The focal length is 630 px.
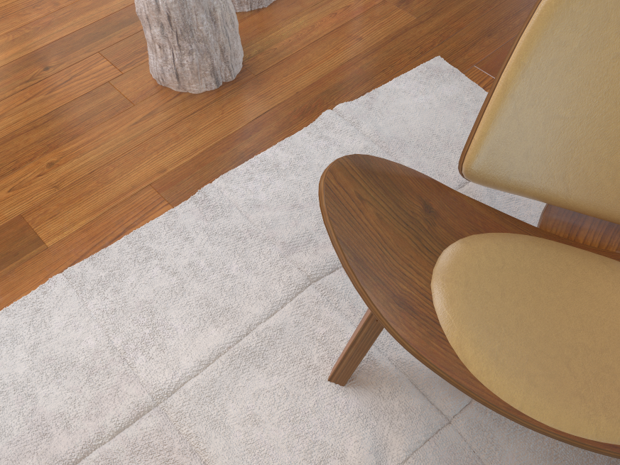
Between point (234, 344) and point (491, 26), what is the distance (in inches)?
55.3

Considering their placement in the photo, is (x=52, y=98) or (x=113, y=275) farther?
(x=52, y=98)

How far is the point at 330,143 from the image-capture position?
5.85 feet

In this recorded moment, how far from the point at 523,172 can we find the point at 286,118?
0.80 meters

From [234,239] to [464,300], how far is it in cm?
71

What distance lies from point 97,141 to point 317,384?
954 mm

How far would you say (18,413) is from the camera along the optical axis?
1.32 meters

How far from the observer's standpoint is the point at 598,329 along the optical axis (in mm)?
1078

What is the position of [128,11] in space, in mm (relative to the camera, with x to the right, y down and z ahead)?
(-620, -755, 2152)

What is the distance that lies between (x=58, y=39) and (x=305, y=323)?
4.34 ft

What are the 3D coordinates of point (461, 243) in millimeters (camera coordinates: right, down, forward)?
(279, 21, 1158)

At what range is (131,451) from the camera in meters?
1.27

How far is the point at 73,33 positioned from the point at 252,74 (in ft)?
2.07

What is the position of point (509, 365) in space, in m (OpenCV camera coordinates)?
(0.32, 0.21, 0.99)

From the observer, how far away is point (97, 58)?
6.58ft

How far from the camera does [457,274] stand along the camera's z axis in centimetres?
108

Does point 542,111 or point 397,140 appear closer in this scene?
point 542,111

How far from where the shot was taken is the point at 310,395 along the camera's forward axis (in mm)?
1346

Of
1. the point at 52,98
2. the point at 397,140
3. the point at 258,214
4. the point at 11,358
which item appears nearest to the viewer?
the point at 11,358

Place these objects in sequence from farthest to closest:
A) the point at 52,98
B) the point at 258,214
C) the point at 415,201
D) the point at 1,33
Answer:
the point at 1,33, the point at 52,98, the point at 258,214, the point at 415,201

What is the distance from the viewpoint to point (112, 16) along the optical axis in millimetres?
2134

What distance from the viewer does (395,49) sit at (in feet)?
6.67
